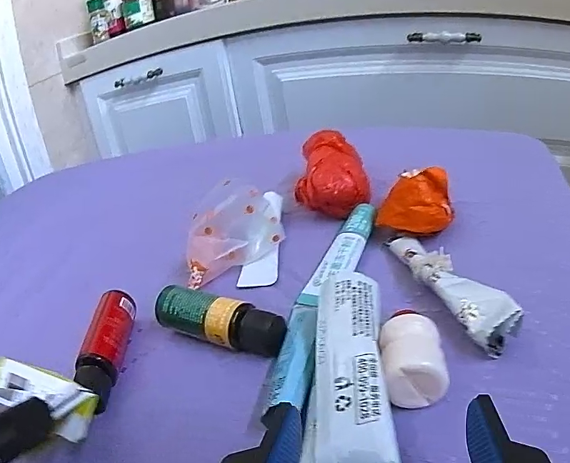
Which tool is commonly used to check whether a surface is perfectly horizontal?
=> A spirit level
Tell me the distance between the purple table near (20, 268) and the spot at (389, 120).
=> roughly 0.623 m
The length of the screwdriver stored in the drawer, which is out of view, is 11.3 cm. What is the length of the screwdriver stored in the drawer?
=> 11.3 cm
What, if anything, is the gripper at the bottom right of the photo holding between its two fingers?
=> The gripper does not appear to be holding anything firmly, although a white tube lies close to its left finger.
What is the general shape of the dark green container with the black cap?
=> The dark green container is roughly cylindrical.
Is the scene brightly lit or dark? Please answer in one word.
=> Bright
